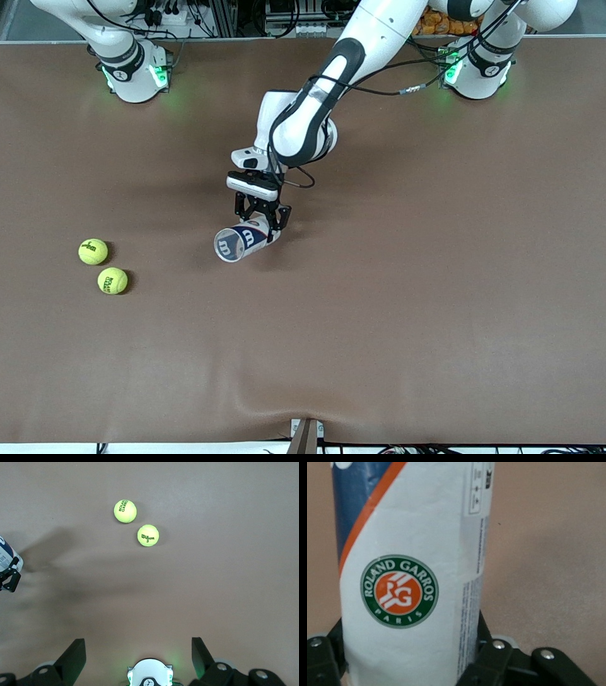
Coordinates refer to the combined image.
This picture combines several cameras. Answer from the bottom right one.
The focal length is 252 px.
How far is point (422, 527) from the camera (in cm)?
8.7
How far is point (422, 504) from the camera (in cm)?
8.5
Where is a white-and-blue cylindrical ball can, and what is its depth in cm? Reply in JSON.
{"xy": [409, 545], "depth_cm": 8.9}
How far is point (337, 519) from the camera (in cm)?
9.4
